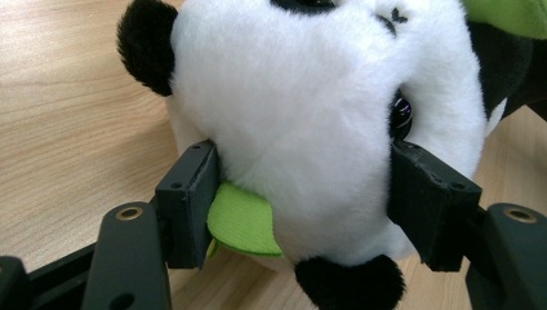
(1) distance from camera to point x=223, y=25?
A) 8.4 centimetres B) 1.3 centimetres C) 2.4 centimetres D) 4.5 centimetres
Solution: A)
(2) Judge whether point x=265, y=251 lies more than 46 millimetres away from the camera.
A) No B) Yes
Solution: B)
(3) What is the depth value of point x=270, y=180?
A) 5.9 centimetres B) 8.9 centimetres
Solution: B)
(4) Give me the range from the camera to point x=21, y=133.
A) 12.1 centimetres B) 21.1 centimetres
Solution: A)
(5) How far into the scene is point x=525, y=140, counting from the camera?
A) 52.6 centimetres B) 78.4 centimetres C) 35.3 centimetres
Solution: C)
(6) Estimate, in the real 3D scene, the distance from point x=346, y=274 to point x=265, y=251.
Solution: 2.9 centimetres
